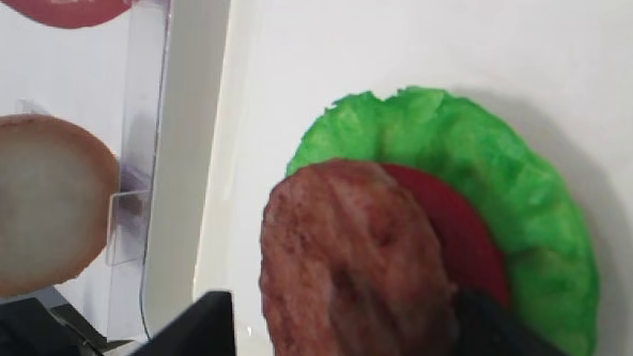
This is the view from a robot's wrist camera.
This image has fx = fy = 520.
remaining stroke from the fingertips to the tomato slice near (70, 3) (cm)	14.4
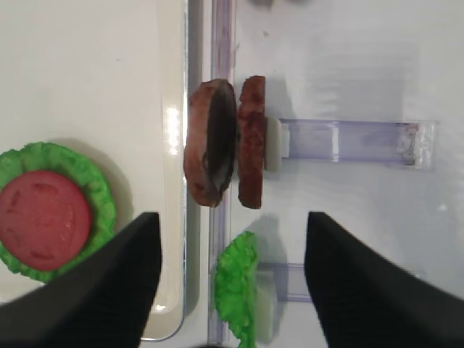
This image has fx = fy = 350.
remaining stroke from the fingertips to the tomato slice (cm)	14.8
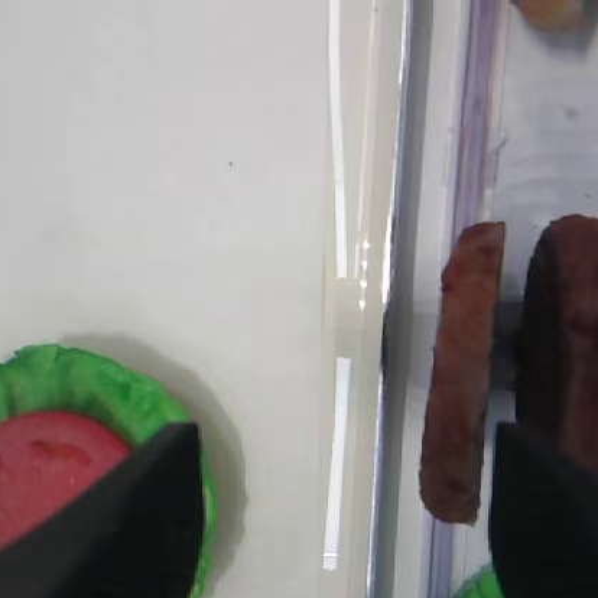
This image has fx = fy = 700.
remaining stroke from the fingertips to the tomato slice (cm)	11.2
